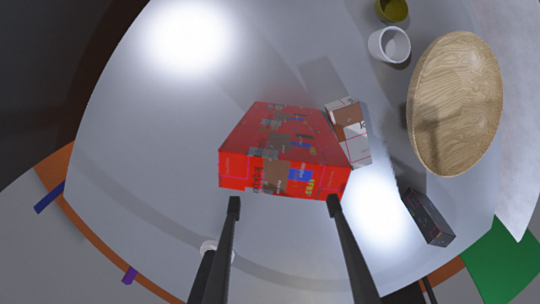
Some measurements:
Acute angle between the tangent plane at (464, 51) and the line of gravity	50°
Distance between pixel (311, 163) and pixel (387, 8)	0.279 meters
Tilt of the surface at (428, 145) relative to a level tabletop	34°
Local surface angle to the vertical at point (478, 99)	55°
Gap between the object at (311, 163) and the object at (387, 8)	0.170 meters
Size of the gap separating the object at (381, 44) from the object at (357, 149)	0.072 meters
